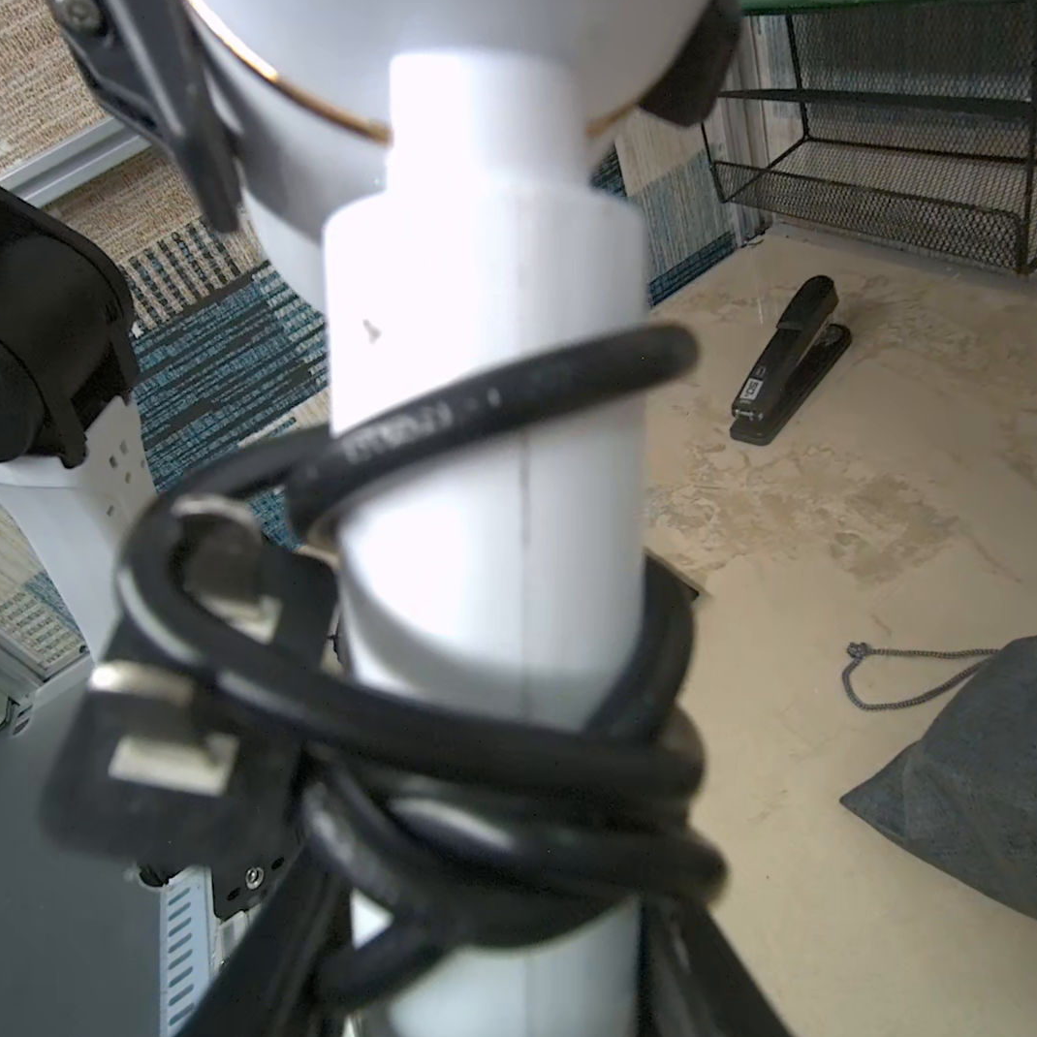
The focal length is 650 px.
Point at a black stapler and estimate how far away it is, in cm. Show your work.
Pixel: (806, 343)
Opposite edges: (736, 439), (836, 299)
Apparent span = √((836 - 736)² + (439 - 299)²) = 172 px
Actual span ≈ 15.1 cm
Depth = focal length · actual span / apparent span = 650 · 15.1 / 172 = 57.1 cm
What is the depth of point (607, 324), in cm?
6.3
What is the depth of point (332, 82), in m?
0.070
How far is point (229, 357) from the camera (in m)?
0.707
